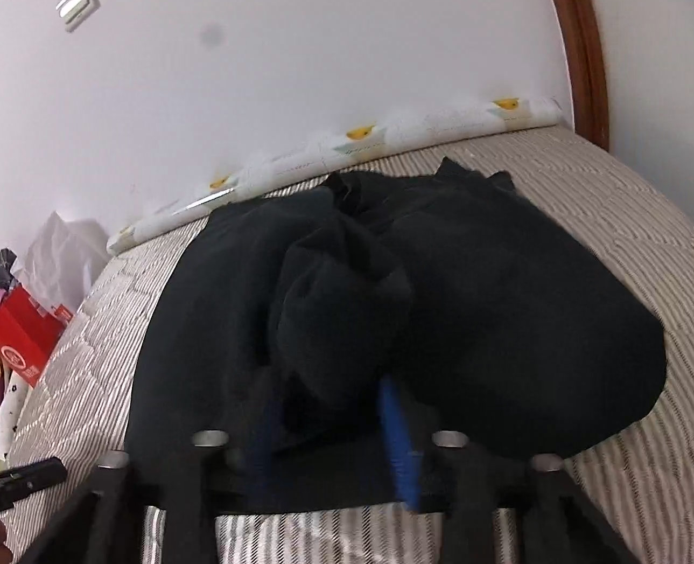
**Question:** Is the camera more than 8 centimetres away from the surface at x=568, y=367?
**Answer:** Yes

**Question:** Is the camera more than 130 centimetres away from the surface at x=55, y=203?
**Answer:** No

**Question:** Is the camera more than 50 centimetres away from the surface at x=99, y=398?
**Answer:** No

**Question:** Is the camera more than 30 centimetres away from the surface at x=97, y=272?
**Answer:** Yes

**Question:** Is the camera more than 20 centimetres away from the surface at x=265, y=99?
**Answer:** Yes

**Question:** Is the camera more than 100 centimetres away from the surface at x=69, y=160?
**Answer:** No

